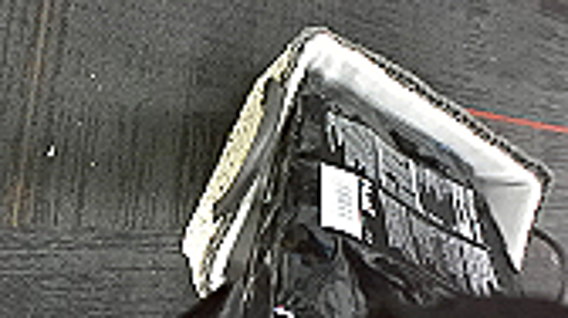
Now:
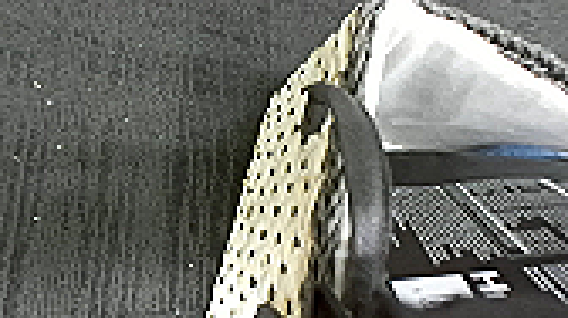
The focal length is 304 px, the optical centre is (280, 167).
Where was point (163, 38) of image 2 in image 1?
[177, 44]
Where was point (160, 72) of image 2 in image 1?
[174, 69]
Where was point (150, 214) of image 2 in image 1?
[163, 167]
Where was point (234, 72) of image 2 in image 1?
[226, 71]
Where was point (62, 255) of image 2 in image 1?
[108, 188]
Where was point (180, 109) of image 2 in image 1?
[187, 96]
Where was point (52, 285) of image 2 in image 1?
[102, 206]
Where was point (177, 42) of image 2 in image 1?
[186, 47]
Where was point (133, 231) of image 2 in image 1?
[153, 177]
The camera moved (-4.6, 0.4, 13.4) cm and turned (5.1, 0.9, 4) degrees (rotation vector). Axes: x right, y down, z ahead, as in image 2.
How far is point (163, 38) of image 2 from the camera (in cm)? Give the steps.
Same point in image 1: (177, 44)
Lens distortion: small
Without the rotation = (177, 44) rotated by (-5.1, -0.9, -4) degrees = (168, 81)
Disparity in y = 81 − 38 = 43 px
Pixels from centre = 81 − 167 = -86 px
Depth = (focal length × move down − pixels from centre × move ahead) / disparity = (304 × 0.4 − (-86) × 13.4) / 43 = (121.6 − (-1152.4)) / 43 = 1274 / 43 = 29.6 cm
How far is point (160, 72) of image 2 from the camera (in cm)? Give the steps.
Same point in image 1: (174, 69)
Lens distortion: small
Without the rotation = (174, 69) rotated by (-5.1, -0.9, -4) degrees = (166, 105)
Disparity in y = 105 − 72 = 33 px
Pixels from centre = 105 − 167 = -62 px
Depth = (focal length × move down − pixels from centre × move ahead) / disparity = (304 × 0.4 − (-62) × 13.4) / 33 = (121.6 − (-830.8)) / 33 = 952.4 / 33 = 28.9 cm
